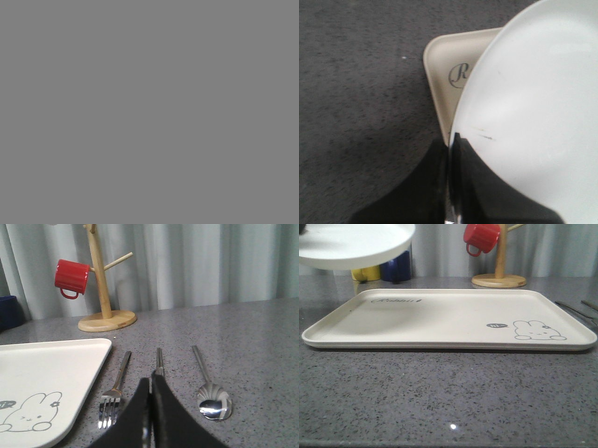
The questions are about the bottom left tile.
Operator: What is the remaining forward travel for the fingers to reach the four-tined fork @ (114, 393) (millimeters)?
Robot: 133 millimeters
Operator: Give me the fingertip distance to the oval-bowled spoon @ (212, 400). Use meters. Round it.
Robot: 0.16 meters
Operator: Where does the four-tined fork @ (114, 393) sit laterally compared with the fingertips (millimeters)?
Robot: left: 44 millimeters
